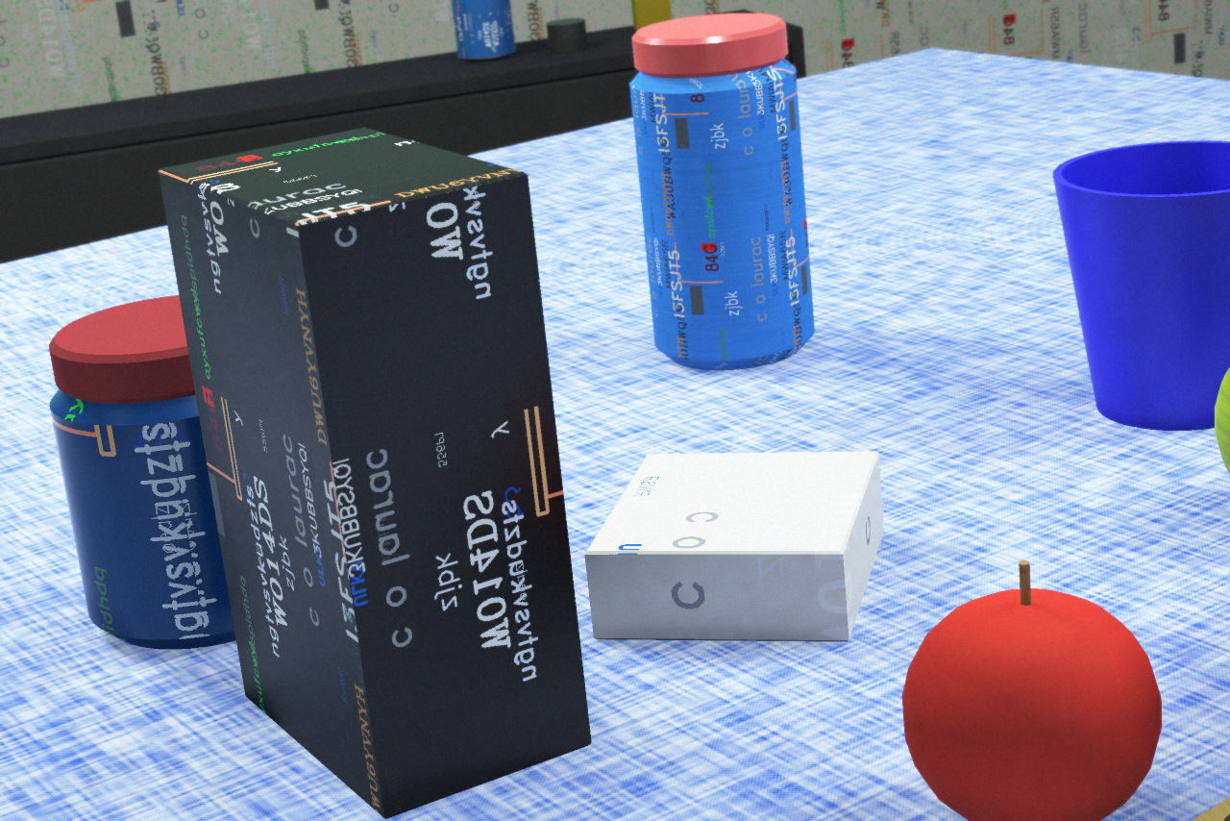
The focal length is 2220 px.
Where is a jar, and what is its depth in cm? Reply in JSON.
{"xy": [722, 190], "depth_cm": 85.3}
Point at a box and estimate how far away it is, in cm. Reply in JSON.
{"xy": [738, 548], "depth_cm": 63.0}
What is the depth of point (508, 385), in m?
0.547
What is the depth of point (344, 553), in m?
0.534
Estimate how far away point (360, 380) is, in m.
0.525
